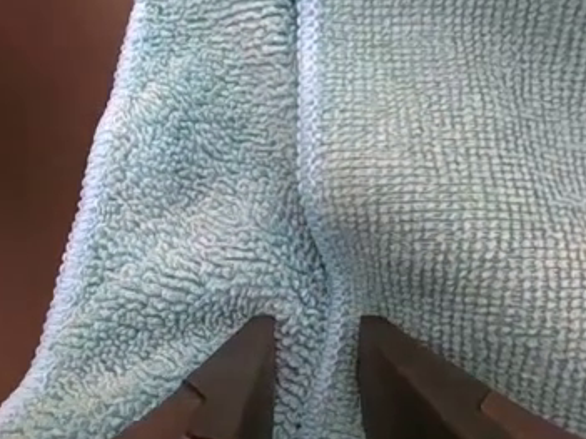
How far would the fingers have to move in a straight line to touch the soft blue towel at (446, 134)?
5.0 centimetres
